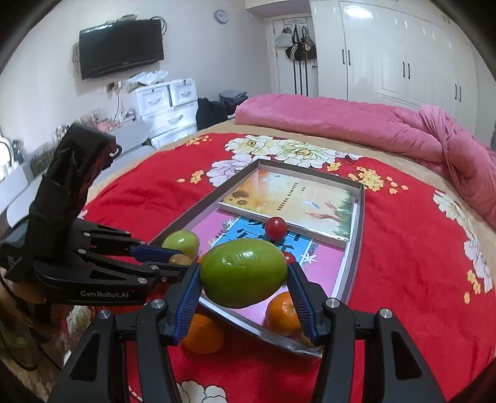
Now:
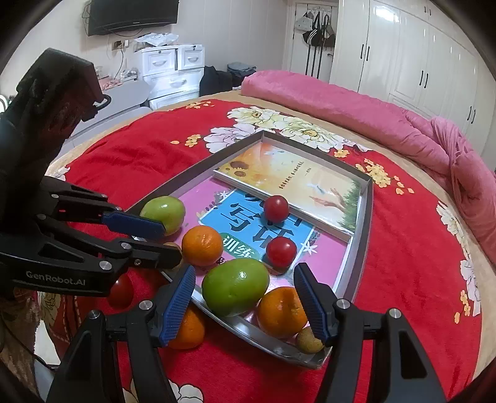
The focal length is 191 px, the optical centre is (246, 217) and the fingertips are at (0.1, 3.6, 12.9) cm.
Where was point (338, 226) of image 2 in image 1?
[334, 235]
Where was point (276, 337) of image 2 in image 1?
[283, 335]
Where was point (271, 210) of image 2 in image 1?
[270, 230]
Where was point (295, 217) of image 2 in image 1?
[294, 233]
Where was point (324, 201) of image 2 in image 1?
[319, 215]
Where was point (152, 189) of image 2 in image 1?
[166, 225]
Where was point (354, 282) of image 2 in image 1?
[349, 282]
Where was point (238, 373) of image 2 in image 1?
[255, 371]
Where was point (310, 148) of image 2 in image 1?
[303, 168]
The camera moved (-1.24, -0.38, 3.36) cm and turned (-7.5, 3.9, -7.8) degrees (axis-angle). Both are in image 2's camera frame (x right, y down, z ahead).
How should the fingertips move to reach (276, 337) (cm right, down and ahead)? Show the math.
Same point in image 1: (283, 335)
Lens distortion: noticeable, but triangulation still works here
With the camera's turn undone = (283, 335) rotated by (7.5, -3.9, 7.8) degrees = (254, 305)
Shift in y = 305 - 337 = -32 px
Pixels from centre = 305 - 217 = 88 px
Depth = (focal length * move down - pixels from centre * move ahead) / shift = (191 * (-0.38) - 88 * 3.36) / (-32) = (-72.58 - 295.68) / (-32) = -368.26 / (-32) = 11.5 cm
Right of the camera: about 2.2 cm
Down from the camera: about 8.6 cm
Offset = (right, down, depth) - fingertips = (2.2, 8.6, 11.5) - (0.1, 3.6, 12.9) = (2.1, 5.0, -1.4) cm
Between the fingers? no
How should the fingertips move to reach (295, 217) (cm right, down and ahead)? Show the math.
Same point in image 1: (294, 233)
Lens distortion: small
With the camera's turn undone = (294, 233) rotated by (7.5, -3.9, 7.8) degrees = (279, 213)
Shift in x = 279 - 295 = -16 px
Pixels from centre = 279 - 246 = 33 px
Depth = (focal length * move right - pixels from centre * move ahead) / shift = (191 * (-1.24) - 33 * 3.36) / (-16) = (-236.84 - 110.88) / (-16) = -347.72 / (-16) = 21.7 cm
Right of the camera: about 5.8 cm
Down from the camera: about 0.0 cm
Offset = (right, down, depth) - fingertips = (5.8, 0.0, 21.7) - (0.1, 3.6, 12.9) = (5.7, -3.6, 8.8) cm
Between the fingers? no
